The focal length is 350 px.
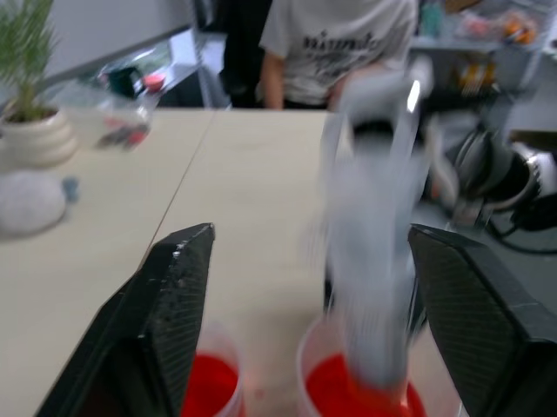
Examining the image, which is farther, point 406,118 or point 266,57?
point 266,57

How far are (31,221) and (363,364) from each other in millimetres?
411

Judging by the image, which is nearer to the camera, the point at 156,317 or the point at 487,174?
the point at 156,317

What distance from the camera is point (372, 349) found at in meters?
0.165

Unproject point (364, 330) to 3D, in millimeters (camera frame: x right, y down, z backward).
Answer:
(41, 56, -164)

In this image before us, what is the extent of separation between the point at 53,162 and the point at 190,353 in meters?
0.579

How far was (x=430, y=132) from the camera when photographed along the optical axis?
18.8cm

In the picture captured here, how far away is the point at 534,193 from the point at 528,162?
3.0 cm

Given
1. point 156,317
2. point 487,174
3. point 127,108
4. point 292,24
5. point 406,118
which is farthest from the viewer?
point 292,24

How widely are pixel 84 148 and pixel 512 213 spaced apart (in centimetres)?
62.8

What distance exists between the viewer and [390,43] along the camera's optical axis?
1053 mm

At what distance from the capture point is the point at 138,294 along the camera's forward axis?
0.064 m

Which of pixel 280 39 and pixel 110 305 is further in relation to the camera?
pixel 280 39

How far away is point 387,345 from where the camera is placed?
0.535 ft

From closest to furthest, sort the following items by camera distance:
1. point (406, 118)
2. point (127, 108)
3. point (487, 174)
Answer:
point (406, 118), point (487, 174), point (127, 108)

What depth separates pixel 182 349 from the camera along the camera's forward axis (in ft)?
0.235

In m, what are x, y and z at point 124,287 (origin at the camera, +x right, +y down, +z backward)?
(-0.030, 0.015, -0.067)

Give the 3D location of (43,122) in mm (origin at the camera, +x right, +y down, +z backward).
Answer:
(-349, -135, -507)

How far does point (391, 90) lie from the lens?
171mm

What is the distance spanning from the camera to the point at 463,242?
0.254ft

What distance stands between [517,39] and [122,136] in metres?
1.520

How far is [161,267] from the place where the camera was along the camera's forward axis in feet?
0.228

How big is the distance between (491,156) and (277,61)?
0.918 meters
